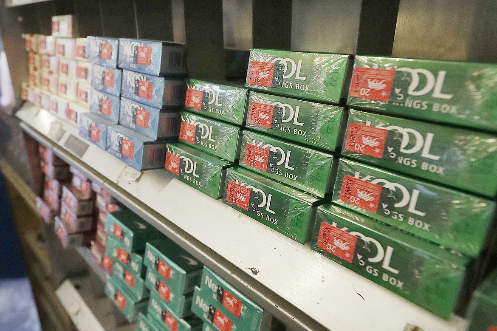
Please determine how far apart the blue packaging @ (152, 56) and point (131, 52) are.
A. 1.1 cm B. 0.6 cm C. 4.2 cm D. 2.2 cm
C
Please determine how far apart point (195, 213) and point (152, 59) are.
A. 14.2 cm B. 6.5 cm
A
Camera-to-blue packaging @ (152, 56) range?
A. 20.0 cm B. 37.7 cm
B
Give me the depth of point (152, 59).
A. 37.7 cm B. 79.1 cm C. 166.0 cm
A
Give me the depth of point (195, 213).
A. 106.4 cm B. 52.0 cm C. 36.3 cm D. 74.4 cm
C
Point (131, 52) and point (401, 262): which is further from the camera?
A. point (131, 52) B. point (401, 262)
A
